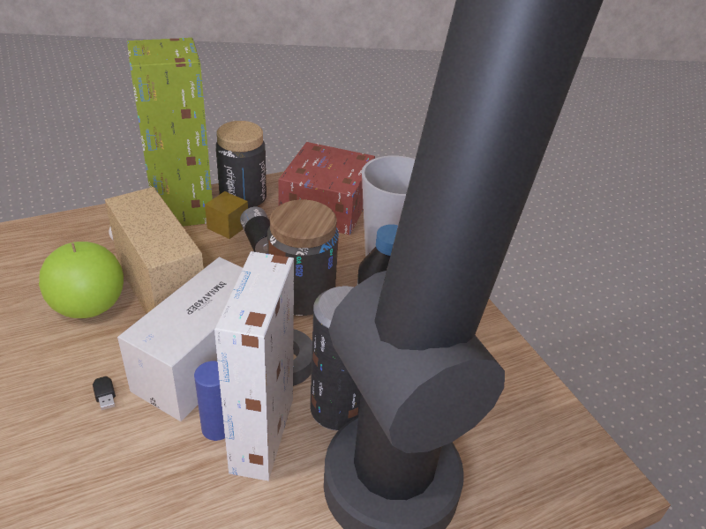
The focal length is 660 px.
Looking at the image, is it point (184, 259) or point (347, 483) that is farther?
point (184, 259)

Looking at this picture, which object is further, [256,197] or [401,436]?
[256,197]

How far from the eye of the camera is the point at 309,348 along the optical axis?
2.131ft

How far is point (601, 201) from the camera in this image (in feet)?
7.50

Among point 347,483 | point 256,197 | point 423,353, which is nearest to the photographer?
point 423,353

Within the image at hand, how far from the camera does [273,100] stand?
272.9 cm

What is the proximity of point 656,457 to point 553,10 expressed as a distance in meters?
1.44

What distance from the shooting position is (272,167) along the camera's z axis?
2.33 metres

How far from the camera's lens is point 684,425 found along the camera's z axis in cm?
155.6

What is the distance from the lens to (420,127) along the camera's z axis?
103.34 inches

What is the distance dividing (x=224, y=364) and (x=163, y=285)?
0.634 ft

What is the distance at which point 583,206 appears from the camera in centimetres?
225.4

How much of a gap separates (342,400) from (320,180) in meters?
0.33

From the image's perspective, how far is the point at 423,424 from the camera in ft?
1.39

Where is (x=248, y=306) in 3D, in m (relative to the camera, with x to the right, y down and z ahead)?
(-0.074, 0.030, 0.468)

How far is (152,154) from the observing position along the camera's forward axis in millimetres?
747

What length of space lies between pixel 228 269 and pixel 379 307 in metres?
0.27

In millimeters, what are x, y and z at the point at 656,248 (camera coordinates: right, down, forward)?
(958, -52, 2095)

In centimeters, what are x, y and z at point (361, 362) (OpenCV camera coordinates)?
(0.5, 6.4, 43.5)

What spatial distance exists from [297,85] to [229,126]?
6.979 feet

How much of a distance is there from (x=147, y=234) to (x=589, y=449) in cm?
46.4

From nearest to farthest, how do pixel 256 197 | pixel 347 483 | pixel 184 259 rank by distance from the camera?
pixel 347 483, pixel 184 259, pixel 256 197

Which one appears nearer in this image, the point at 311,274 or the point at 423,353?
the point at 423,353
